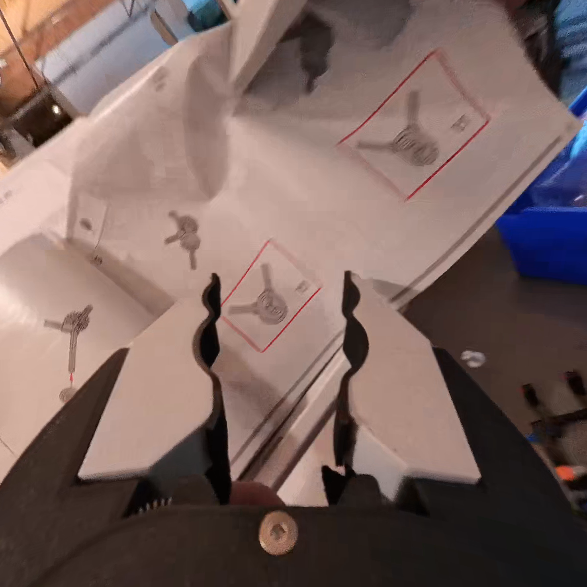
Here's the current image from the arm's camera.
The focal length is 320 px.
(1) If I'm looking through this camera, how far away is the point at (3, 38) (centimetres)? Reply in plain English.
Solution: From the viewpoint of this photo, the point at (3, 38) is 448.2 cm away.
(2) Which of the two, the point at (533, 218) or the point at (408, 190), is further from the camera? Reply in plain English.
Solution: Between the point at (533, 218) and the point at (408, 190), the greater distance from the camera belongs to the point at (533, 218).
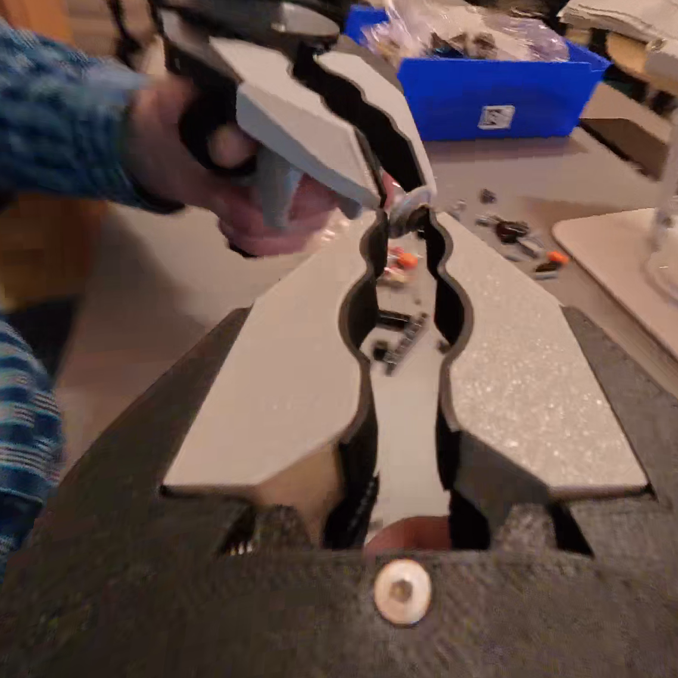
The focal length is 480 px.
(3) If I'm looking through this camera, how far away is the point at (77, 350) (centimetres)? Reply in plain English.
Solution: From the viewpoint of this photo, the point at (77, 350) is 32.8 cm away.
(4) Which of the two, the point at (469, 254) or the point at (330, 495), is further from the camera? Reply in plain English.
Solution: Between the point at (469, 254) and the point at (330, 495), the greater distance from the camera belongs to the point at (469, 254).
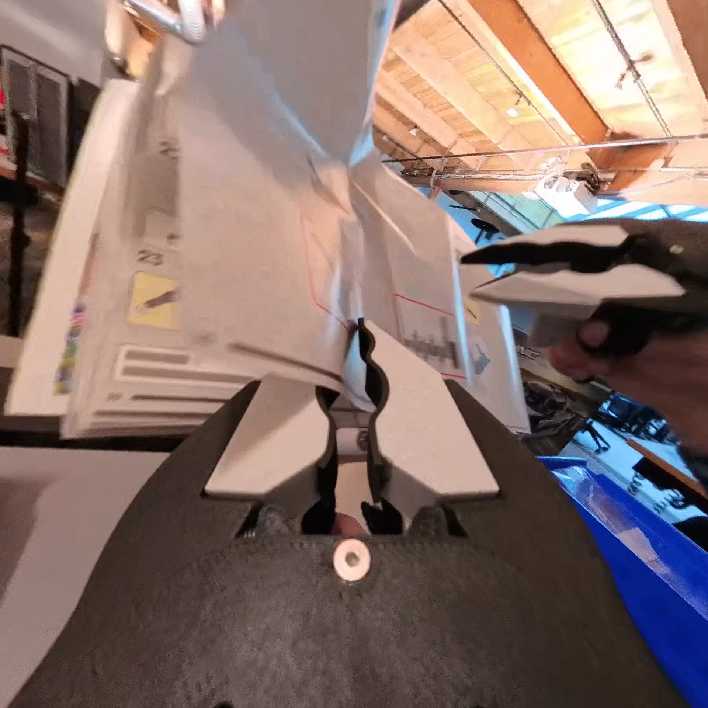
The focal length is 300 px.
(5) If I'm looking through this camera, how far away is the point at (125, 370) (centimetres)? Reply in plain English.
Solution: From the viewpoint of this photo, the point at (125, 370) is 12.2 cm away.
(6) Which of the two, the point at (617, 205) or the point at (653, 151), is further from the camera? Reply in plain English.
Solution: Between the point at (617, 205) and the point at (653, 151), the greater distance from the camera belongs to the point at (617, 205).
